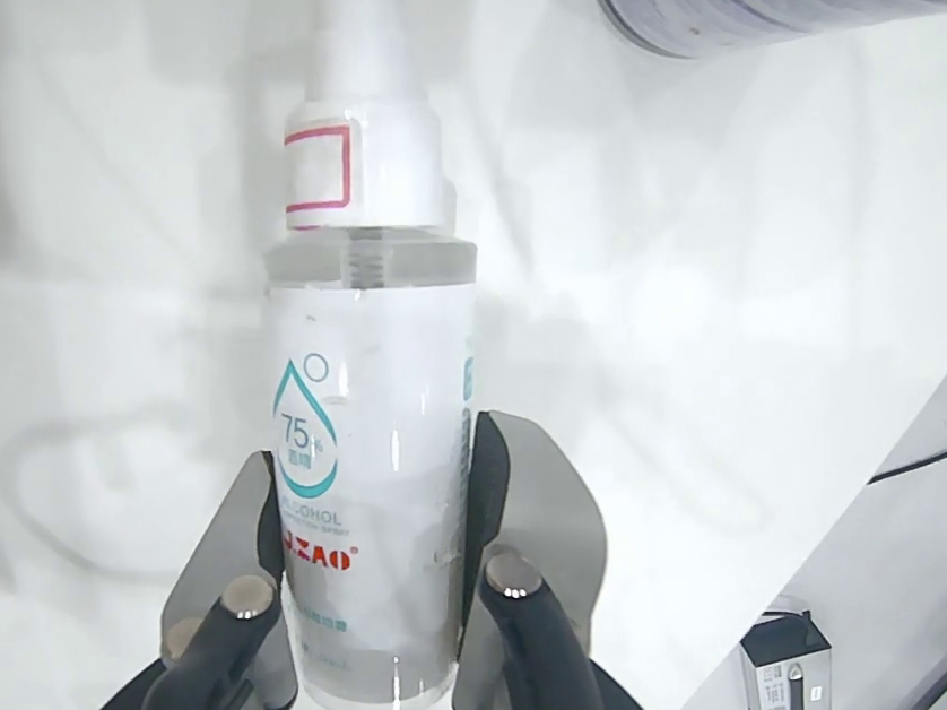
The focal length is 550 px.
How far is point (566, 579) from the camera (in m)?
0.087
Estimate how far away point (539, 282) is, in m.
0.135
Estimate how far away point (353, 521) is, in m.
0.097
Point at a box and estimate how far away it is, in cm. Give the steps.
Position in the image: (787, 655)
Opposite edges: (744, 679), (830, 666)
Apparent size = √((830 − 744)² + (679 − 666)²) = 87 px
Actual size ≈ 14.1 cm
Distance from the camera = focal length × actual size / apparent size = 550 × 14.1 / 87 = 89.1 cm
